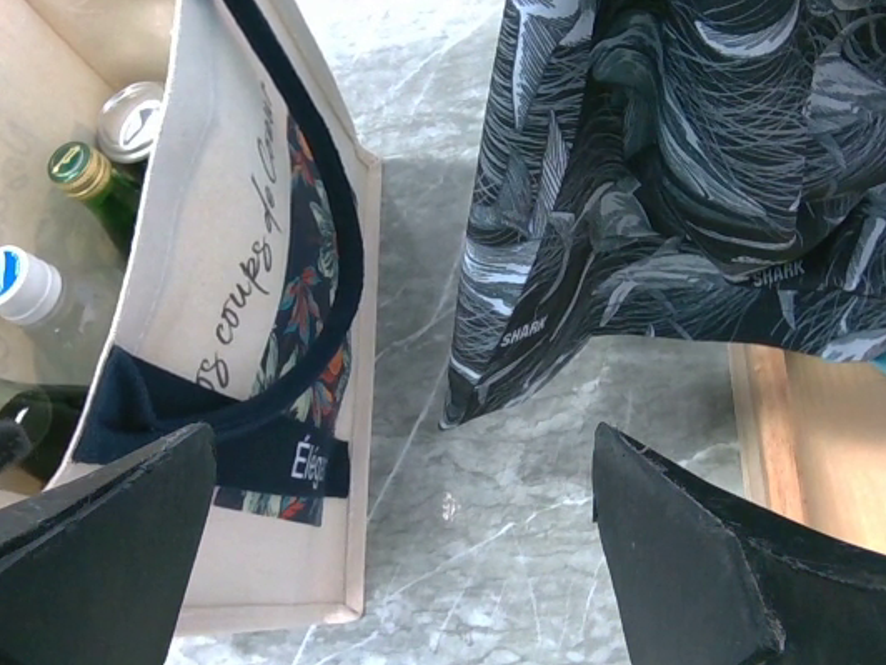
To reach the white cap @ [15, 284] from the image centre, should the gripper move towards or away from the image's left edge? towards
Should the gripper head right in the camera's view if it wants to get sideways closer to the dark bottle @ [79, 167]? no
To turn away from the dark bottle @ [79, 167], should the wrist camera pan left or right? right
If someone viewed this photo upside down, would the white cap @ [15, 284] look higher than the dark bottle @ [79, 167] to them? yes
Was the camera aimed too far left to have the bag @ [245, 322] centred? no
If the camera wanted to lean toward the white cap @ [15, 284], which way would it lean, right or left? left
